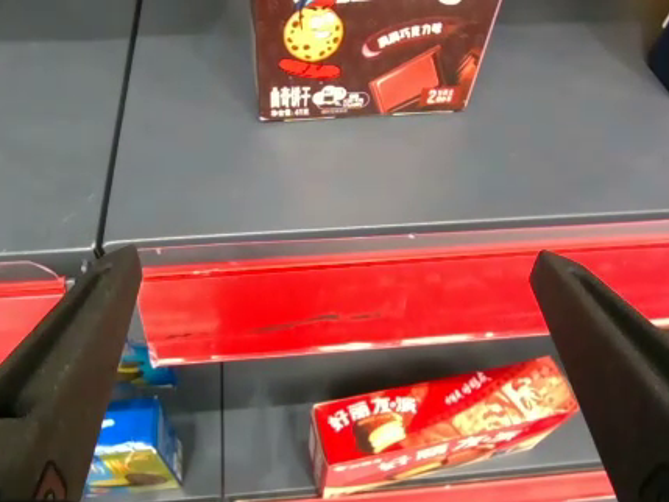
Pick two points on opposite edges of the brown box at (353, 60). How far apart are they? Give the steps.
Real size ≈ 8.8 cm
Opposite edges: (256, 60), (481, 60)
Apparent size = 481 − 256 = 225 px
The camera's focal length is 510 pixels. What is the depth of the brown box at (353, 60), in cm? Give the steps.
Distance = focal length × real size / apparent size = 510 × 8.8 / 225 = 19.9 cm
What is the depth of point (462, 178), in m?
0.197
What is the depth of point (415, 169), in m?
0.199
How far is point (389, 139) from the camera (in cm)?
20.7
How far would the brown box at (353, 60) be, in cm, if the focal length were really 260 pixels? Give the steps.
Distance = focal length × real size / apparent size = 260 × 8.8 / 225 = 10.2 cm
